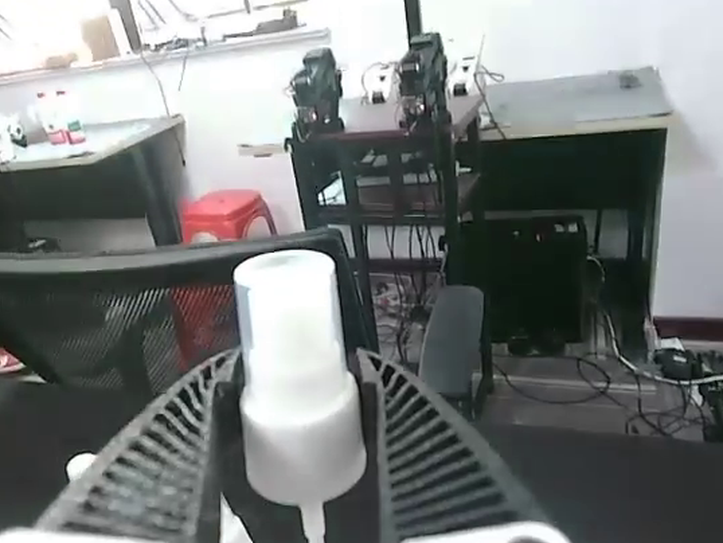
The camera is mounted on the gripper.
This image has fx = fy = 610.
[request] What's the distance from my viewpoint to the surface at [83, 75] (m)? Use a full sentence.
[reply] From where the picture was taken, the surface at [83, 75] is about 2.30 metres away.
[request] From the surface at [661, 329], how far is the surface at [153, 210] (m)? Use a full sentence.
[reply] The 3D distance between the surface at [661, 329] and the surface at [153, 210] comes to 1.73 metres.
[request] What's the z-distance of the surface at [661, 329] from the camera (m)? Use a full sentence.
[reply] The surface at [661, 329] sits 1.76 metres from the camera.
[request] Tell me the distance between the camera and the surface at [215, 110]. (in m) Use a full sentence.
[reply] Along the camera's viewing axis, the surface at [215, 110] is 2.18 metres out.
